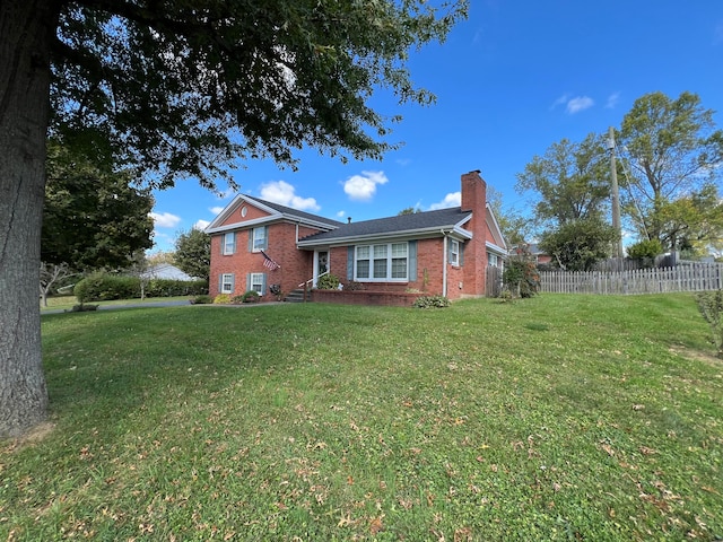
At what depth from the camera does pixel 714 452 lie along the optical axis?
2811mm

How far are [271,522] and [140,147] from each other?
6.42 meters

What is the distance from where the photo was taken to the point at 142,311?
1245 centimetres

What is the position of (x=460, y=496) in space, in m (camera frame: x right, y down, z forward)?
(0.76, 1.73, 2.42)

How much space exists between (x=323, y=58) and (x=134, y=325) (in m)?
8.09

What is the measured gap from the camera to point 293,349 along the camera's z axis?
571 cm

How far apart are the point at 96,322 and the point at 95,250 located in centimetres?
472

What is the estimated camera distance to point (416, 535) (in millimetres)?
2115

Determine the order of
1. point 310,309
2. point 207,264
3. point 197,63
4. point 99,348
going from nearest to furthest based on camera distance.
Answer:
point 197,63, point 99,348, point 310,309, point 207,264

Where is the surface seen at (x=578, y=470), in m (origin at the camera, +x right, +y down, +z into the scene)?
(1.82, 1.67, 2.64)

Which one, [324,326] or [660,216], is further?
[660,216]

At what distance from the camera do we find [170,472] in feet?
8.77

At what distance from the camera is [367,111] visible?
5.03 meters

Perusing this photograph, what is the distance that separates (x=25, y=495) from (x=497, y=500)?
143 inches

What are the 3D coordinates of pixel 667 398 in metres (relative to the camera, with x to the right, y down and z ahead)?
(3.61, 1.50, 3.72)

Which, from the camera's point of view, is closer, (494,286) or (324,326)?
(324,326)

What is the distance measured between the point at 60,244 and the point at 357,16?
13083 millimetres

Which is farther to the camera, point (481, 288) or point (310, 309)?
point (481, 288)

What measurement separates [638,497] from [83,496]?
4228 mm

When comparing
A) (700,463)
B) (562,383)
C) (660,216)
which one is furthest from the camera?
(660,216)

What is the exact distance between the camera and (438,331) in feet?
22.9

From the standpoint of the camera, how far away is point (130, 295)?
90.1 ft

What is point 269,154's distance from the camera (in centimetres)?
609
